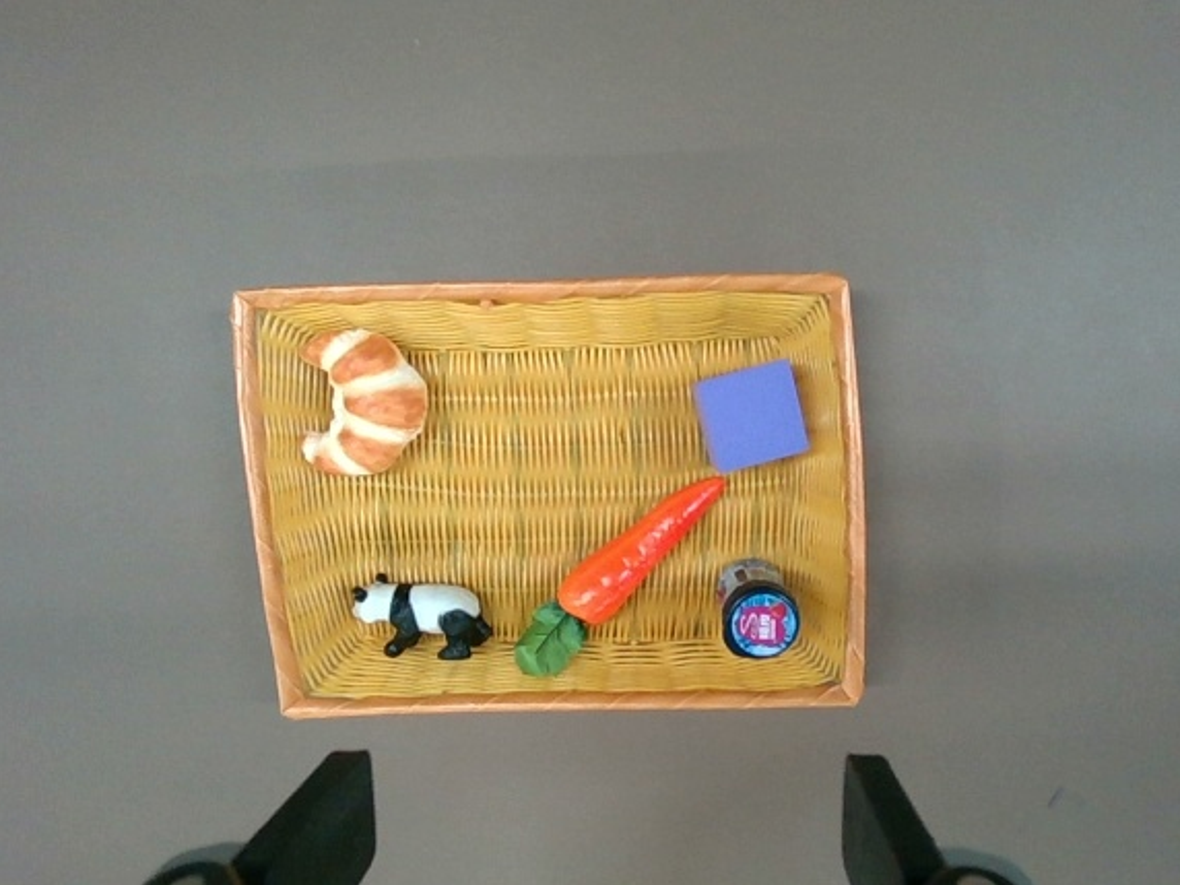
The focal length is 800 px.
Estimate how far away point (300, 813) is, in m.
0.127
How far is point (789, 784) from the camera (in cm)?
61.2
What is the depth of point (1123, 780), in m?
0.612
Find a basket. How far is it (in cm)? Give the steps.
Position in the image: (562, 430)
Edge pixels: (253, 504), (861, 488)
Apparent size = √((861 - 253)² + (504 - 488)²) = 608 px
Real size ≈ 39.5 cm
Depth = focal length · real size / apparent size = 800 · 39.5 / 608 = 52.0 cm
